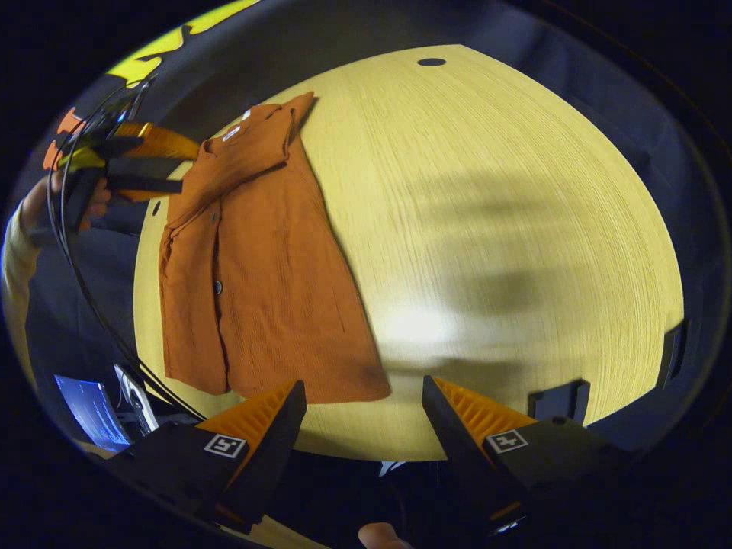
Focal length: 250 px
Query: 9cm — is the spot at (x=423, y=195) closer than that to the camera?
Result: no
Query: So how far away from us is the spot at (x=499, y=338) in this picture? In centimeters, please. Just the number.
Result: 17
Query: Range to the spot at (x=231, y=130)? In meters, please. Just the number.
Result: 0.42
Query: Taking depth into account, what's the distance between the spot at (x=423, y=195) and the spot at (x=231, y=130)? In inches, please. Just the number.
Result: 20
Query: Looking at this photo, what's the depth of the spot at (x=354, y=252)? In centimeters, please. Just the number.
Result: 24
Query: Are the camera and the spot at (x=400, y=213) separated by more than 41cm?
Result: no
